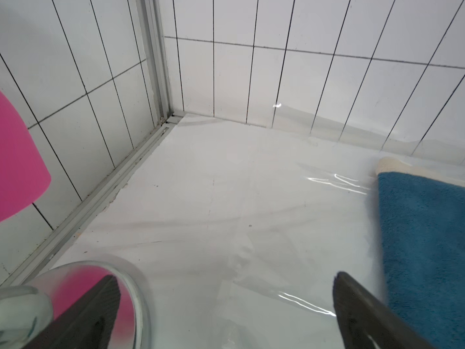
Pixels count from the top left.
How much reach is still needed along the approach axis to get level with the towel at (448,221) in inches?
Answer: About 5.4 in
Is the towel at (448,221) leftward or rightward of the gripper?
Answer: Right
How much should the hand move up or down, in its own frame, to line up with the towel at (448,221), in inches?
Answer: Down 3.7 in
